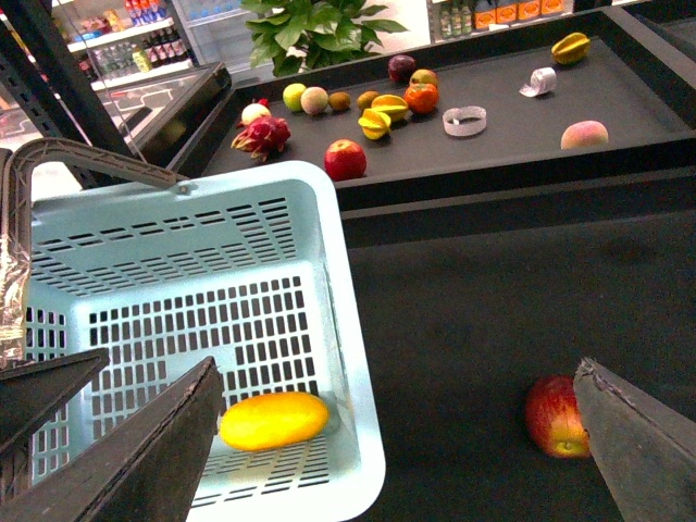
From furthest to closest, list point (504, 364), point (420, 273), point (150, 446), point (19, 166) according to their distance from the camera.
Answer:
point (420, 273) → point (504, 364) → point (19, 166) → point (150, 446)

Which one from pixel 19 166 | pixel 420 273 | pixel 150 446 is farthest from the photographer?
pixel 420 273

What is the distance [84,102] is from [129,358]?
0.495 meters

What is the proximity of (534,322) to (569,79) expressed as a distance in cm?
77.6

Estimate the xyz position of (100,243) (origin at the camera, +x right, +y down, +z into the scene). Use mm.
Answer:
(-242, -23, 420)

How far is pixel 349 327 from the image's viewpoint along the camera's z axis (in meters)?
0.334

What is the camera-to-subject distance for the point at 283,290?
54.5 cm

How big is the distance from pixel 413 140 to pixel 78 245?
81.2 centimetres

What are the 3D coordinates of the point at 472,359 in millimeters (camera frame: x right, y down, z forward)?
(170, 127, 591)

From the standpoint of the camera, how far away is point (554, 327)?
1.955ft

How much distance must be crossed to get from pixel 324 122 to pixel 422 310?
30.04 inches

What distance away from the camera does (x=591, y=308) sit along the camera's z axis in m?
0.604

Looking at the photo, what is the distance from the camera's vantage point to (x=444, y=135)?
40.73 inches

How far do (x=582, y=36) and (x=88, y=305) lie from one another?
1272 mm

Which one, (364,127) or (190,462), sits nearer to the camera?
(190,462)

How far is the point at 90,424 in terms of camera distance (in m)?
0.518

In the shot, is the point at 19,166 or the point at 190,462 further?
the point at 19,166

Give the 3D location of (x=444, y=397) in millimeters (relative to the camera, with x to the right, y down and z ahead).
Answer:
(125, 171, 562)

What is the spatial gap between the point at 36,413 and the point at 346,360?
0.192 meters

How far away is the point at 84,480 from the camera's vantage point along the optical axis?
6.4 centimetres

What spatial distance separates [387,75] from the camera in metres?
1.362

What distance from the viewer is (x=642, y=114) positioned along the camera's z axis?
2.965 feet

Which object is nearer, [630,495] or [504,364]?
[630,495]
